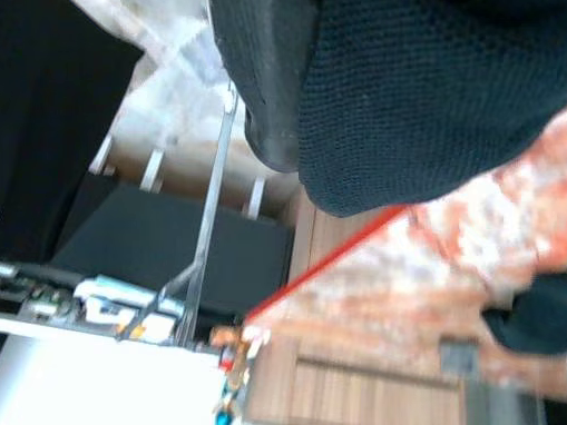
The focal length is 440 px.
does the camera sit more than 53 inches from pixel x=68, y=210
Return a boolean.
false
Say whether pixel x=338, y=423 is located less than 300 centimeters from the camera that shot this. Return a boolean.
true
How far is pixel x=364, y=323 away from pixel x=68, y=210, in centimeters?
62 centimeters
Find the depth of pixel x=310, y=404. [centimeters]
122 centimeters
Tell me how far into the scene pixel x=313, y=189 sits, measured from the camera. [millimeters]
80 millimeters
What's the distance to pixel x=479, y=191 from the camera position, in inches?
12 inches
